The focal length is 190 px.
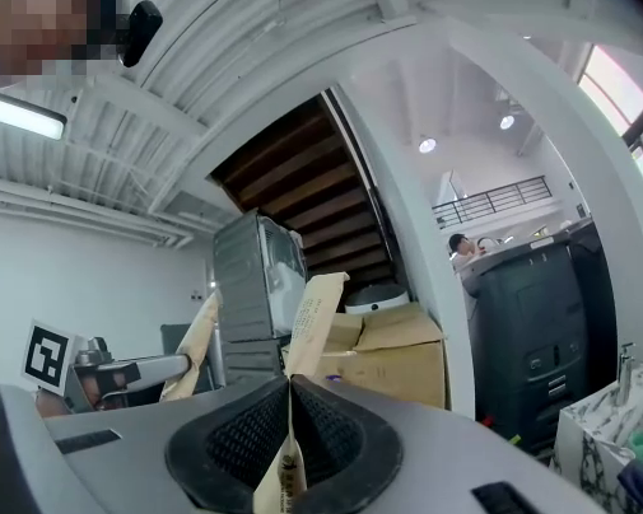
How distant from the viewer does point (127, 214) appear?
1.504 meters

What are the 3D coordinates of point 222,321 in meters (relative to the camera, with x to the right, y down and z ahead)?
(-0.667, 0.429, 1.142)

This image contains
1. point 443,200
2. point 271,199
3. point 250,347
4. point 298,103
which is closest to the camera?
point 250,347

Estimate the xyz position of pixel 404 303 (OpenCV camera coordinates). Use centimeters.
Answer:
(63.1, 34.0, 138.7)

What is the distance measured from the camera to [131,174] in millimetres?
1343

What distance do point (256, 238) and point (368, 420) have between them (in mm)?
1186

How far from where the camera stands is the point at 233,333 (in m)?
1.085

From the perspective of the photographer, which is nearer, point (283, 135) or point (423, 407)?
point (423, 407)

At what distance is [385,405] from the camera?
0.068m

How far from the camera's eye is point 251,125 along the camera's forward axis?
125.6 cm

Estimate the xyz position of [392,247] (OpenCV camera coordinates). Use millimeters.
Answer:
(828, -118, 2204)

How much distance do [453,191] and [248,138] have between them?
20.200 feet

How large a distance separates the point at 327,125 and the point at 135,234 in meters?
2.421

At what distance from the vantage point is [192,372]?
0.177 m

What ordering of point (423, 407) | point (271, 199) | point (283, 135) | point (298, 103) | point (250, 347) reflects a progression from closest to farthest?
point (423, 407), point (250, 347), point (298, 103), point (283, 135), point (271, 199)

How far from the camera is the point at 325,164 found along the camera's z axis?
1.695 meters

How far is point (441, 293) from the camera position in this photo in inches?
25.93

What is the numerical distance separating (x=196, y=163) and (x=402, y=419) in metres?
1.913

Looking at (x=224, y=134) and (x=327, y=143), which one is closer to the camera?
(x=224, y=134)

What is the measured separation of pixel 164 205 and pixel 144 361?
223.0 cm

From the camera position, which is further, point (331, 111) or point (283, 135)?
point (283, 135)

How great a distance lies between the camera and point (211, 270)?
2680mm

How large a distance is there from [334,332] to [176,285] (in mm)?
2294
